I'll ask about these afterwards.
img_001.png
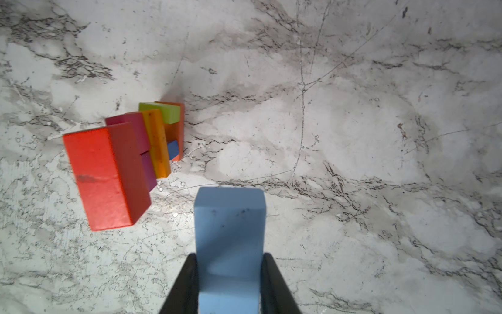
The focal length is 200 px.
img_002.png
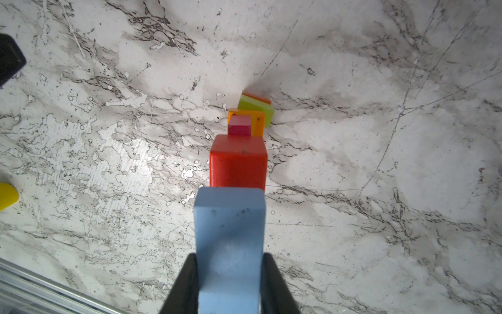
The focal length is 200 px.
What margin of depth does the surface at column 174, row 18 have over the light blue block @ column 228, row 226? Roughly 9.9 centimetres.
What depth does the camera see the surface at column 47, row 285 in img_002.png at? Roughly 29.9 centimetres.
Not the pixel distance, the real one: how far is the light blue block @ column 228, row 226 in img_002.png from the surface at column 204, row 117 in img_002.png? Roughly 15.3 centimetres.
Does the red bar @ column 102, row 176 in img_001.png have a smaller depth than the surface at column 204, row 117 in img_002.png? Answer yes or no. Yes.
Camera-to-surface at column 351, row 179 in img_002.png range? Roughly 24.3 centimetres.
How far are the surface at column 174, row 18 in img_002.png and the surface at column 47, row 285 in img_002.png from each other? Roughly 41.9 centimetres.
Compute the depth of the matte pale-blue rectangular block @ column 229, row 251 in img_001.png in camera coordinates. Roughly 8.4 centimetres.
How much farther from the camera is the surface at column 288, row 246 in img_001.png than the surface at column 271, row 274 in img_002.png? 18.6 centimetres.
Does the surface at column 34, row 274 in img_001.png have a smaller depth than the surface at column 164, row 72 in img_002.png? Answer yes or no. No.
